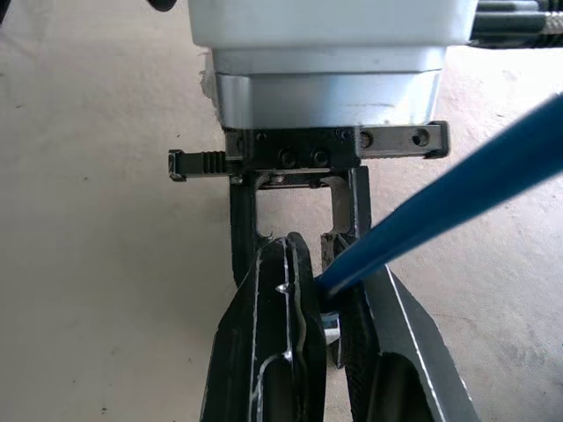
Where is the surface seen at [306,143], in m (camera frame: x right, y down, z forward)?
(0.008, -0.019, 0.098)

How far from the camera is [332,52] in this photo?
72 mm

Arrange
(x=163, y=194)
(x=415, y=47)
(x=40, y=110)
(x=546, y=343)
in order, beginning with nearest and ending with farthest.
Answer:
(x=415, y=47) < (x=546, y=343) < (x=163, y=194) < (x=40, y=110)

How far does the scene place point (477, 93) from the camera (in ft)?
0.678

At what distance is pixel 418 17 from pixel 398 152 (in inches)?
2.05

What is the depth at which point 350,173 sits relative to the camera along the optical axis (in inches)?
4.37

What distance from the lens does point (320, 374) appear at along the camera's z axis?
60 millimetres

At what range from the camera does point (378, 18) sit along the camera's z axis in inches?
2.54

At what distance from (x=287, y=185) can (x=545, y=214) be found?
5.11 inches

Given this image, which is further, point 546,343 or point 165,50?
point 165,50

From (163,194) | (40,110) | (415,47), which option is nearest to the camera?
(415,47)

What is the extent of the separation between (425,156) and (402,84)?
0.043 metres

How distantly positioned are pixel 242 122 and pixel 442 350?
7.1 cm

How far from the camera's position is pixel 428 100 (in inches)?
3.54

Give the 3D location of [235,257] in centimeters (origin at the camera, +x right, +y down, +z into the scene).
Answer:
(-1.4, 1.5, 11.4)

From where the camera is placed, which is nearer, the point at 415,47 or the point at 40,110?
the point at 415,47

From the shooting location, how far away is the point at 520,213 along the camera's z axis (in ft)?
0.541

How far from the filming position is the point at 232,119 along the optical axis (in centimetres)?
9.5

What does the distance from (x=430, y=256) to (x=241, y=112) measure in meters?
0.110

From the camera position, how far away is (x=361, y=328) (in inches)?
2.45

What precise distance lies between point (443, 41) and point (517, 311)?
0.411 ft

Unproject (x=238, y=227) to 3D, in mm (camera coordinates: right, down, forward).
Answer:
(-13, 5, 114)

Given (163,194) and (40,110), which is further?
(40,110)
